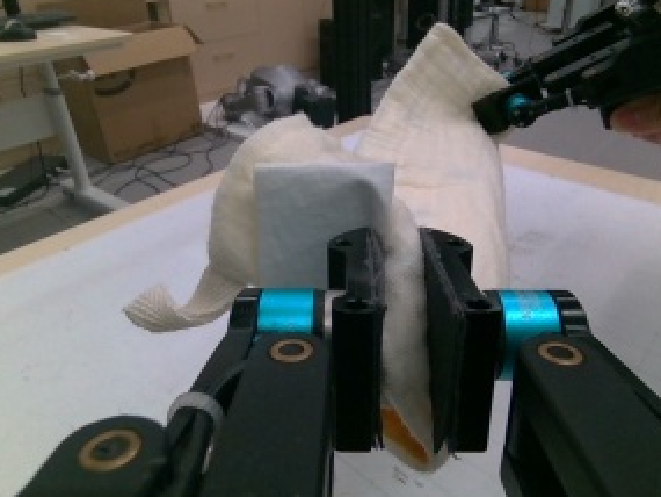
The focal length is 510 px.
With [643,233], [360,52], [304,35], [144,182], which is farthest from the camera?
[304,35]

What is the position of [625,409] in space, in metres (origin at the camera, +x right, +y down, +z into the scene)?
(0.036, 0.020, 0.060)

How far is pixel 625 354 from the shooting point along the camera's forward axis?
299 mm

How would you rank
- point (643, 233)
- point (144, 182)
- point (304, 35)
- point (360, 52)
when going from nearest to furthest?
1. point (643, 233)
2. point (360, 52)
3. point (144, 182)
4. point (304, 35)

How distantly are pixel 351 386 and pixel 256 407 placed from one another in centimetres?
2.2

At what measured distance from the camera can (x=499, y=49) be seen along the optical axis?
12.316 feet

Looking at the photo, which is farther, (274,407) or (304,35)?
(304,35)

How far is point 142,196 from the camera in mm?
2065

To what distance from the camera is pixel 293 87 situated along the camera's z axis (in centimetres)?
258.9

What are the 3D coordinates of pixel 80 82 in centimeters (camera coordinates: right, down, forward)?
(-106.9, -71.0, 217.4)

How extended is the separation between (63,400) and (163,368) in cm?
5.6

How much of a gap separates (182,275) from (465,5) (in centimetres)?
408.1

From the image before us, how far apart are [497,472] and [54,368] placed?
0.263 m

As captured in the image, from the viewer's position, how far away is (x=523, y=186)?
1.650ft

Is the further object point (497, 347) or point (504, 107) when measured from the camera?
point (504, 107)

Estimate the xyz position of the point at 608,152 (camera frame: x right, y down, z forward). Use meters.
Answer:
(1.290, -0.447, 2.281)

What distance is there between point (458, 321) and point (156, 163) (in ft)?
8.055

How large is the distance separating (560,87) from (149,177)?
2.159 m

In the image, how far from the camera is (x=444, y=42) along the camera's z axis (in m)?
0.305

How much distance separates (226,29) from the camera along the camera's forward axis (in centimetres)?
292.0

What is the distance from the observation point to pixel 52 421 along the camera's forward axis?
10.94 inches

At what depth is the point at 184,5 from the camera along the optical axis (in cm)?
270.3
